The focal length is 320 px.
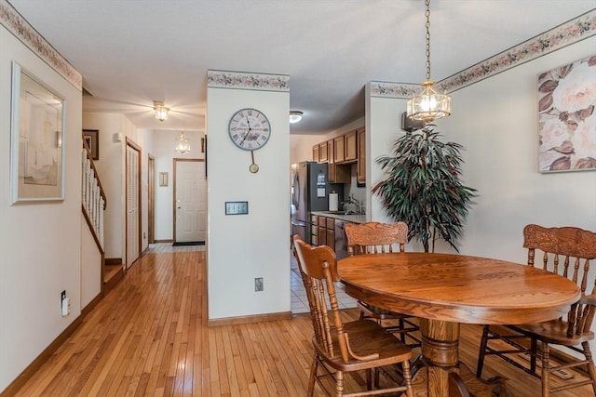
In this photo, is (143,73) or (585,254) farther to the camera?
(143,73)

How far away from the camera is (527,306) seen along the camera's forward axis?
3.70ft

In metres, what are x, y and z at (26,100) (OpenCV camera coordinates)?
(-1.73, -0.62, 2.06)

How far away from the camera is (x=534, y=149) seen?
245 cm

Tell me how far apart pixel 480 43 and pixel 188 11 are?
2112 millimetres

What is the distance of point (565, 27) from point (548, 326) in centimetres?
197

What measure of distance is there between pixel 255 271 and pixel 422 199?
165cm

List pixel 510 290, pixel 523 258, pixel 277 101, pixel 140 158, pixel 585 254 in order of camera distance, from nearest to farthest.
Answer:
pixel 510 290, pixel 585 254, pixel 523 258, pixel 277 101, pixel 140 158

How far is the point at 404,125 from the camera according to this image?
3.26m

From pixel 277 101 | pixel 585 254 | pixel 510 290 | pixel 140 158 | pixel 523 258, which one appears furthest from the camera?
pixel 140 158

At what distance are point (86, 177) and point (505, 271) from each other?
377cm

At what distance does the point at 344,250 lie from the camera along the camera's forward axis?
4.54 metres

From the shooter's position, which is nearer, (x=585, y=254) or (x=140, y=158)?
(x=585, y=254)

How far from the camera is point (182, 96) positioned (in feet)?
11.9

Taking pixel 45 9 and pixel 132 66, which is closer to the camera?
pixel 45 9

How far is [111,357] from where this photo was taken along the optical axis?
2.34 meters

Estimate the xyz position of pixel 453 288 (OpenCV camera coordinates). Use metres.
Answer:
(0.64, 0.37, 1.33)

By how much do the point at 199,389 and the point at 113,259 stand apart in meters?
3.27

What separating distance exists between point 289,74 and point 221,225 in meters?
1.54

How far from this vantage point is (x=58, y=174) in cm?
251

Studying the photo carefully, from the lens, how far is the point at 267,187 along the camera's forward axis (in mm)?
3076

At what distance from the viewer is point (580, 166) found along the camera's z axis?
2109 millimetres

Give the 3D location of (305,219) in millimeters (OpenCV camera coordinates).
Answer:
(145, 392, 5910)
